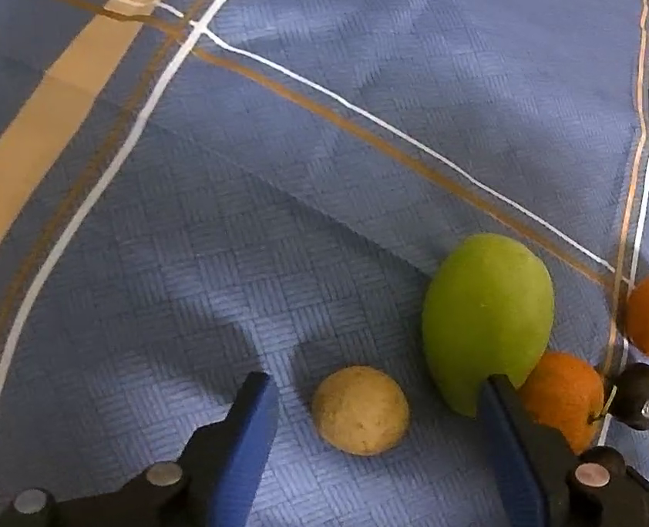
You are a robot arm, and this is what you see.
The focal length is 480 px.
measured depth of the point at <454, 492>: 5 in
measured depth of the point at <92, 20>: 6 in
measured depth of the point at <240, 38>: 6 in
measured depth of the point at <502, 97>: 7 in
